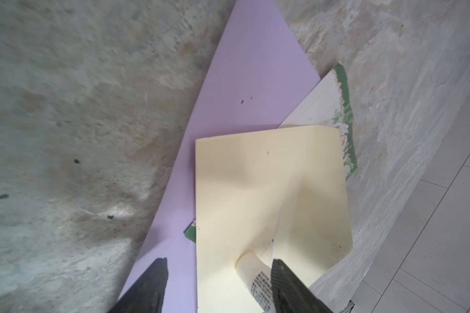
> Which side of the photo, bottom or top, should a crop start from so that the white glue stick located at (251, 268) disappears before the letter located at (319, 108)?
Bottom
> If y increases upward from the bottom of the image, is the y of the letter located at (319, 108) minus the y of the white glue stick located at (251, 268) negative or positive?
Positive
